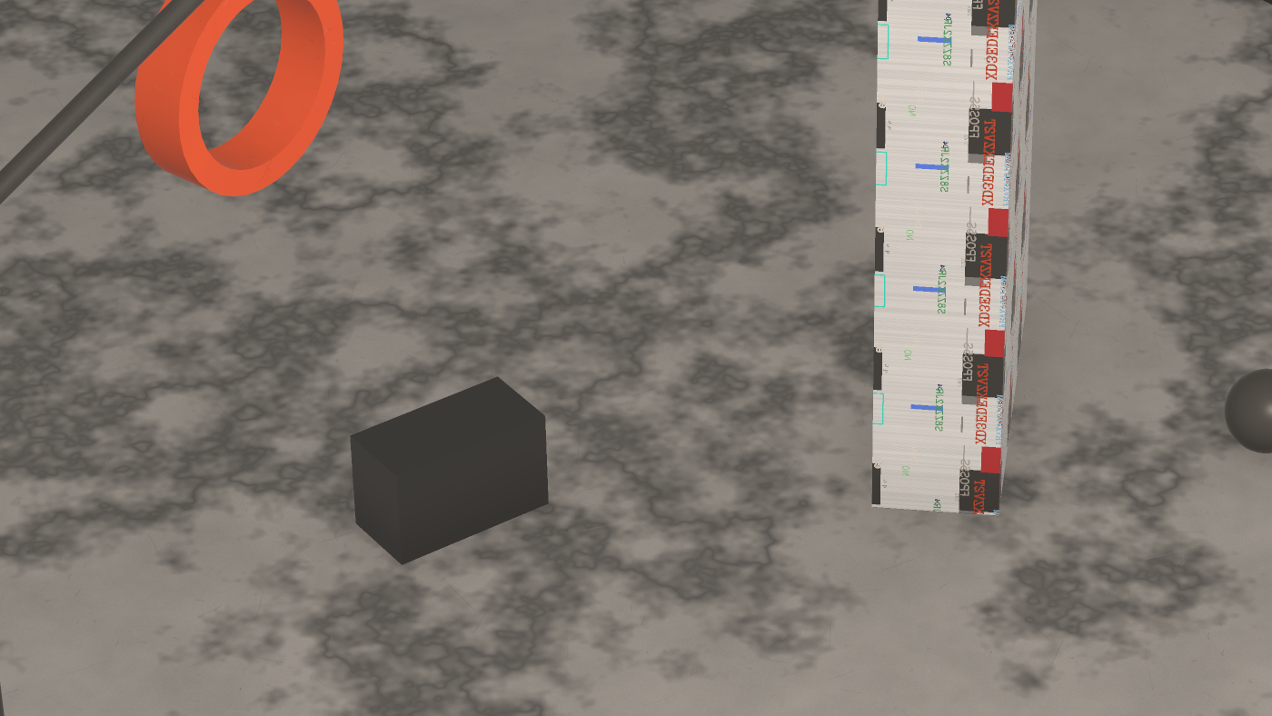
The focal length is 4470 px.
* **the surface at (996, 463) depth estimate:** 2.05 metres
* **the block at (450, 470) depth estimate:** 2.03 metres
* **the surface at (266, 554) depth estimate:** 2.05 metres
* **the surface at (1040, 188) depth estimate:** 2.30 metres
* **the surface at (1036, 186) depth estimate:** 2.30 metres
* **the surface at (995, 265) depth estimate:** 1.99 metres
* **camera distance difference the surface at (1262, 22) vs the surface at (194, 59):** 0.67 metres
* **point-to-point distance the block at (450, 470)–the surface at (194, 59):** 0.33 metres
